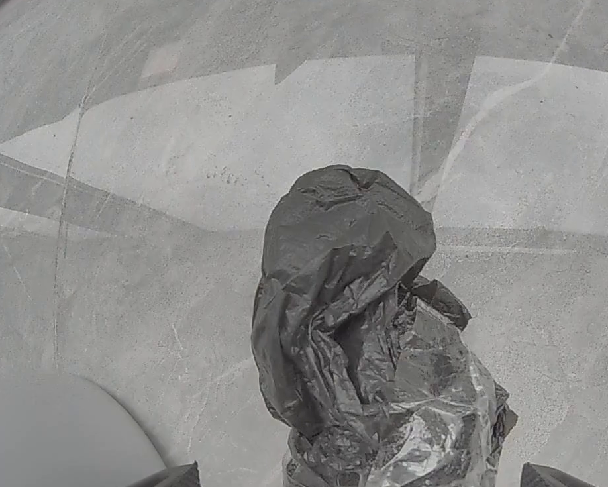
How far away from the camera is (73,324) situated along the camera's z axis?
8.13 inches

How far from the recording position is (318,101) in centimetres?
18.4

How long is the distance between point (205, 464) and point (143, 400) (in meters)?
0.053

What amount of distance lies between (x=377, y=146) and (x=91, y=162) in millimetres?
193

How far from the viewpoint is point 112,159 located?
21.8 cm

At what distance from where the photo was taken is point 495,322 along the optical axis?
0.460ft

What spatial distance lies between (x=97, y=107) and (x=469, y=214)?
0.852 ft

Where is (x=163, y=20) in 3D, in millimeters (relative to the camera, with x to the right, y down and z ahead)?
(-107, -168, 233)

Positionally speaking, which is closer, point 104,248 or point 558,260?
point 558,260

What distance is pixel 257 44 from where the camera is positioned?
0.203 meters

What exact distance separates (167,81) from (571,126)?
0.242 metres

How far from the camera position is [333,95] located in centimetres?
18.2

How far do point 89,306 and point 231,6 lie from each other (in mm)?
218

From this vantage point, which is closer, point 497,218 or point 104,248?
point 497,218

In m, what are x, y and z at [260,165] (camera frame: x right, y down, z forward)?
(-0.023, -0.042, 0.186)

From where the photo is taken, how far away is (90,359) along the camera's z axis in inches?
7.81

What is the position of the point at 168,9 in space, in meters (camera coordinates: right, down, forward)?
(-0.106, -0.179, 0.235)

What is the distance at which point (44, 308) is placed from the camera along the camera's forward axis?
0.713 ft

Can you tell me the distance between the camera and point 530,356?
13.2cm

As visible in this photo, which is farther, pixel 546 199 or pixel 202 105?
pixel 202 105

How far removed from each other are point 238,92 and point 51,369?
8.83 inches
